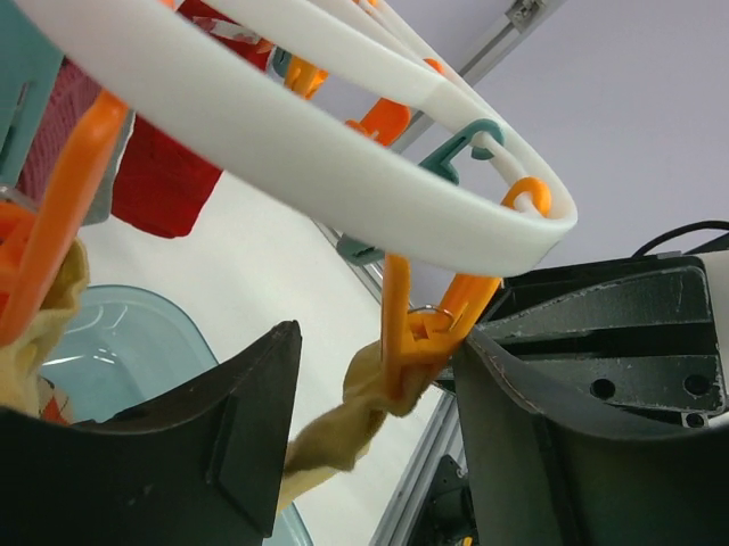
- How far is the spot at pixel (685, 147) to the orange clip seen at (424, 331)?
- Approximately 64.4 cm.
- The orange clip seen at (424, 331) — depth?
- Approximately 12.5 cm.
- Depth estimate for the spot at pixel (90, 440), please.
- Approximately 4.4 cm.
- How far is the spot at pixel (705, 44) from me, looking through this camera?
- Approximately 54.4 cm.
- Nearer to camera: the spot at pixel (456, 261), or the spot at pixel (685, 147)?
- The spot at pixel (456, 261).
